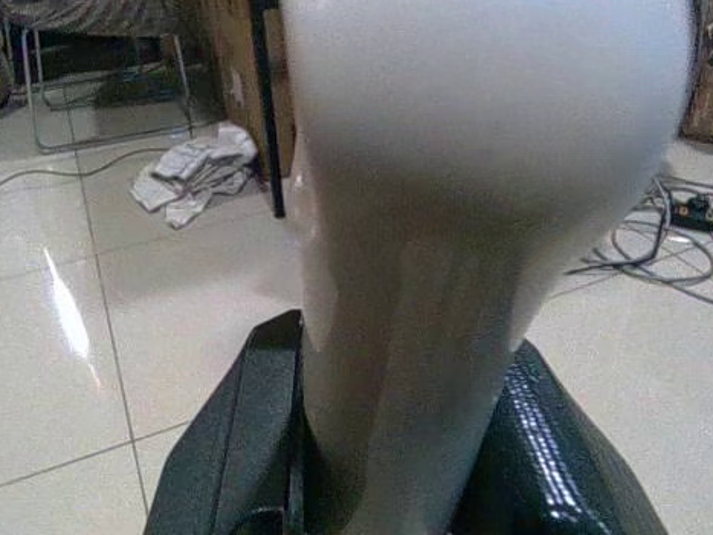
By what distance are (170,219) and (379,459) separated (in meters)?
1.280

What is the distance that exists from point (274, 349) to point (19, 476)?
2.984 feet

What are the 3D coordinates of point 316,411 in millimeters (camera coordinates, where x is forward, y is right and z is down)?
(65, -4, 15)

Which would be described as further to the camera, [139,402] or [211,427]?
[139,402]

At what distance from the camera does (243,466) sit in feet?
0.196

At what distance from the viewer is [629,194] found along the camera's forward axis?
6.1 cm

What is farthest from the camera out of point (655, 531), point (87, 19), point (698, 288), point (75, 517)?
point (87, 19)

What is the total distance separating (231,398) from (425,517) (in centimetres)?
2.6

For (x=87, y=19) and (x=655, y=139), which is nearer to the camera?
(x=655, y=139)

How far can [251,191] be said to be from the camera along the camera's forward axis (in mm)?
1364

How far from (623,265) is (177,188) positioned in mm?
898

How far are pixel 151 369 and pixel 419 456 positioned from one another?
96.9 cm

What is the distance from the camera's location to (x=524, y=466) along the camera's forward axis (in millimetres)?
62

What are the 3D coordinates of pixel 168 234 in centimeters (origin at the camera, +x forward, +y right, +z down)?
(124.2, -37.7, -6.5)

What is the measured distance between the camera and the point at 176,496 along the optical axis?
0.060m

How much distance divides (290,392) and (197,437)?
11 millimetres

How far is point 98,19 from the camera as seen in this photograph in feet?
4.607

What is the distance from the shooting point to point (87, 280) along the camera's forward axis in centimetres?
113.2

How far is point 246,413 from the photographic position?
2.54 inches

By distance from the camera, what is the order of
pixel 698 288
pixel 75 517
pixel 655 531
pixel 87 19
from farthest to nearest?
pixel 87 19 → pixel 698 288 → pixel 75 517 → pixel 655 531

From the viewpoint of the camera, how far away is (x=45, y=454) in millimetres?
845

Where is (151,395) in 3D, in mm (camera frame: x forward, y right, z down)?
(925, -306, 192)
